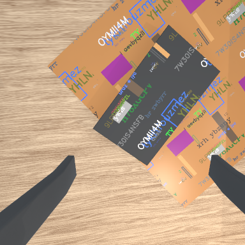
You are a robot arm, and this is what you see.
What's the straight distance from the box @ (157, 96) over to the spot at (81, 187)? About 24.4cm
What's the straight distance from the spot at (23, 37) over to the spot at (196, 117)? About 35.6cm
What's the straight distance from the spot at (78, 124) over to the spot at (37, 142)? About 8.7cm
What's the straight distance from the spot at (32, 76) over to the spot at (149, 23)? About 23.6cm
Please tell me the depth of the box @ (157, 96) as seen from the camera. About 28.6cm
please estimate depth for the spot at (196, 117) About 32.7cm
